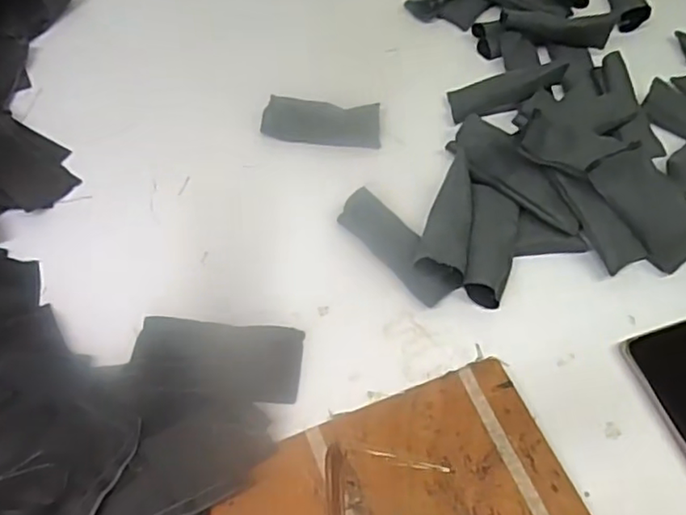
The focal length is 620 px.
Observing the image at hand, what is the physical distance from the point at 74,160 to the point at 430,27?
14.61 inches

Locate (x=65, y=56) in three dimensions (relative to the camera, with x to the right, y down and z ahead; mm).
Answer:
(-273, -198, 615)

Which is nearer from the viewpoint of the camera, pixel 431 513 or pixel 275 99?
pixel 431 513

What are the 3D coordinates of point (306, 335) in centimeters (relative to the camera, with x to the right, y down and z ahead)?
(-2.6, 5.5, 44.4)

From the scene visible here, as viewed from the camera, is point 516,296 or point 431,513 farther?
point 516,296

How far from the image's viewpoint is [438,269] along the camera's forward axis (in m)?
0.447

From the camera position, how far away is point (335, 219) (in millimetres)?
500

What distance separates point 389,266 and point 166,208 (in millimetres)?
189

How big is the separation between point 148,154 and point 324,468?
0.319 m

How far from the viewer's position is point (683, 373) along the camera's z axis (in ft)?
1.379

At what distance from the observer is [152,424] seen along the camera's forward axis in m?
0.386

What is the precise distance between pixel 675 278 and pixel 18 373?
0.479 meters

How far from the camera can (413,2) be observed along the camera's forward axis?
65.4 centimetres

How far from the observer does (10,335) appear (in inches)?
16.89

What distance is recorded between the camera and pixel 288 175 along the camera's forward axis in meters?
0.527

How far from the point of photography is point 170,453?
0.374 meters

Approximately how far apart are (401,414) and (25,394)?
0.789 feet

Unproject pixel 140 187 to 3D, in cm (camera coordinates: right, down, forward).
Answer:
(-16.9, -5.8, 52.2)

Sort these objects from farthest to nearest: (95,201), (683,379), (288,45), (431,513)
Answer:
(288,45) > (95,201) > (683,379) > (431,513)

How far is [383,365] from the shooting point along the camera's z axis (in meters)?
0.433

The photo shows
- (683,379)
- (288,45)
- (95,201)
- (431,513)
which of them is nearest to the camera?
(431,513)

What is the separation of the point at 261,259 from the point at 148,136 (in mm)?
175

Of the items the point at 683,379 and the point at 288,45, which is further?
the point at 288,45
